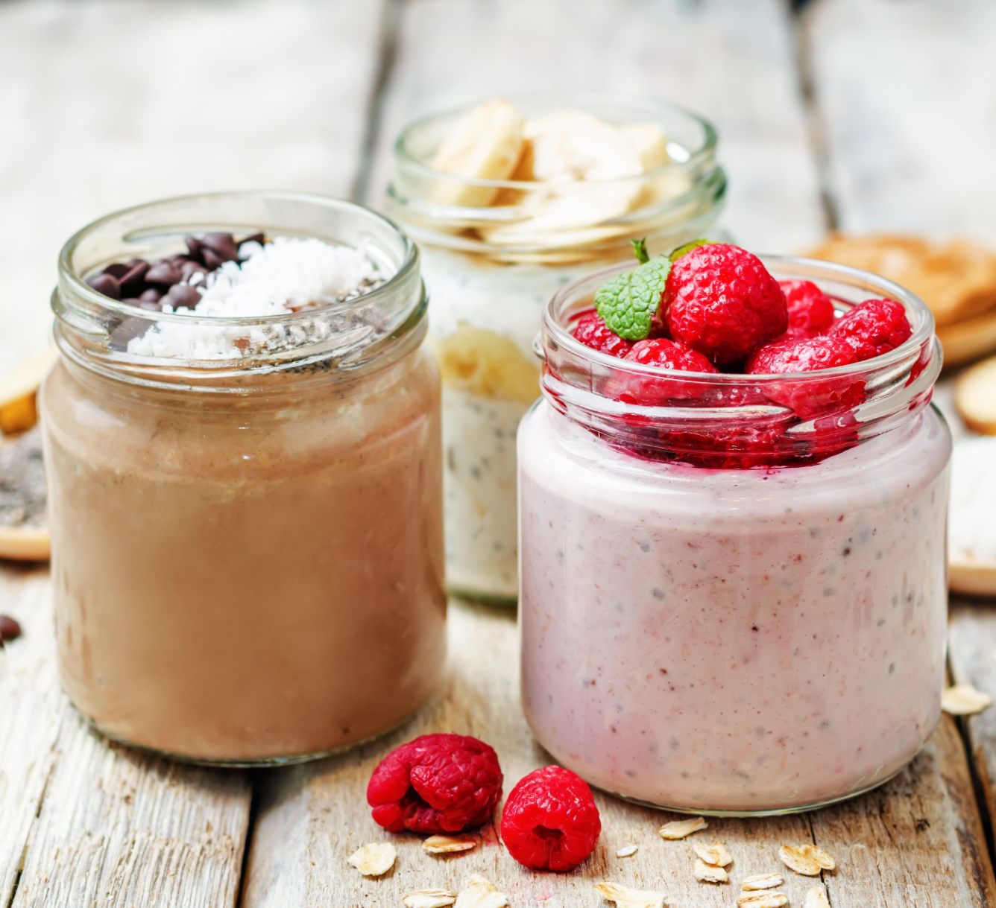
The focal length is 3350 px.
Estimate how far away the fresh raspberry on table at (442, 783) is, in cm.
62.2
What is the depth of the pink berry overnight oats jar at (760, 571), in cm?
61.1
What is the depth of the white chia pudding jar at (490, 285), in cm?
68.5
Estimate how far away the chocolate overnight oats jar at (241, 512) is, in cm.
63.2
